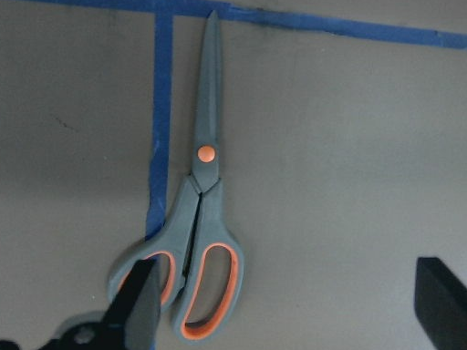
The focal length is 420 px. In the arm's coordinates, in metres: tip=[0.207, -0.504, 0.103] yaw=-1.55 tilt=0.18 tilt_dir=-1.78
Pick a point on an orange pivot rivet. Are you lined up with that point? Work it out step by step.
Orange pivot rivet: pixel (207, 153)
Where the gripper would land: (242, 217)
Offset right in the picture ≈ -0.021 m
Offset up in the picture ≈ 0.042 m
Picture right, in the arm's axes = (cos(yaw), sin(yaw)) = (cos(-1.55), sin(-1.55)) = (0.021, -1.000)
Picture up, in the arm's axes = (-sin(yaw), cos(yaw)) = (1.000, 0.021)
Move = offset right × picture right + offset up × picture up = -0.021 × (0.021, -1.000) + 0.042 × (1.000, 0.021) = (0.042, 0.022) m
Target = tip + move = (0.207, -0.504) + (0.042, 0.022) = (0.249, -0.482) m
Length of the move = √(0.042² + 0.022²) = 0.047 m
Lined up (within 0.02 m)? 0.047 ≥ 0.02, so no
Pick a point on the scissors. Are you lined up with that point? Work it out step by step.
Scissors: pixel (195, 230)
Where the gripper would land: (242, 217)
Offset right in the picture ≈ -0.029 m
Offset up in the picture ≈ -0.005 m
Picture right, in the arm's axes = (cos(yaw), sin(yaw)) = (cos(-1.55), sin(-1.55)) = (0.021, -1.000)
Picture up, in the arm's axes = (-sin(yaw), cos(yaw)) = (1.000, 0.021)
Move = offset right × picture right + offset up × picture up = -0.029 × (0.021, -1.000) + (-0.005) × (1.000, 0.021) = (-0.006, 0.029) m
Target = tip + move = (0.207, -0.504) + (-0.006, 0.029) = (0.201, -0.475) m
Length of the move = √((-0.006)² + 0.029²) = 0.030 m
Lined up (within 0.02 m)? 0.030 ≥ 0.02, so no
